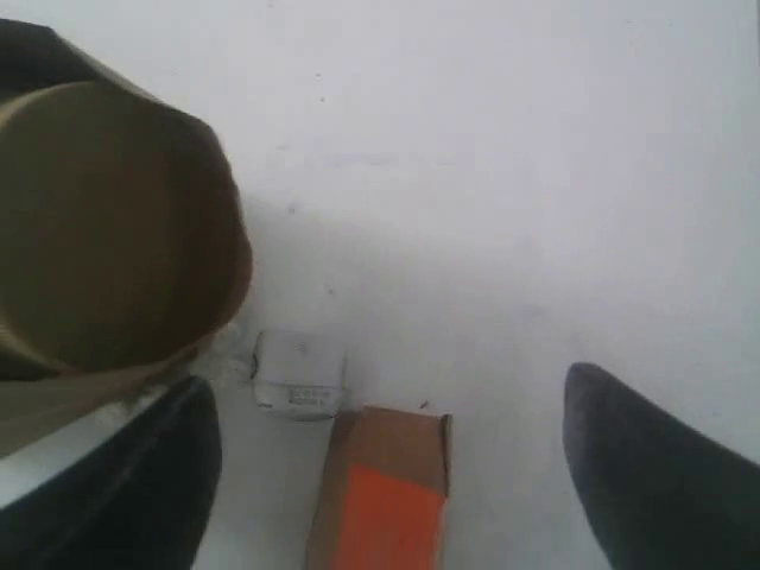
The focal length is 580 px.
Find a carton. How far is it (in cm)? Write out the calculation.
Position in the image: (298, 374)
Endpoints: (253, 371), (343, 379)
Size in the image = √((343 − 253)² + (379 − 371)²) = 90 px
True size ≈ 4.7 cm
Depth = focal length × true size ÷ size in the image = 580 × 4.7 ÷ 90 = 30.3 cm
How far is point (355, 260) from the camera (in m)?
0.44
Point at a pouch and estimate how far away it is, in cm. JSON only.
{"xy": [387, 500], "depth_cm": 26.4}
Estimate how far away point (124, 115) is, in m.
0.18
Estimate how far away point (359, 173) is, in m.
0.46
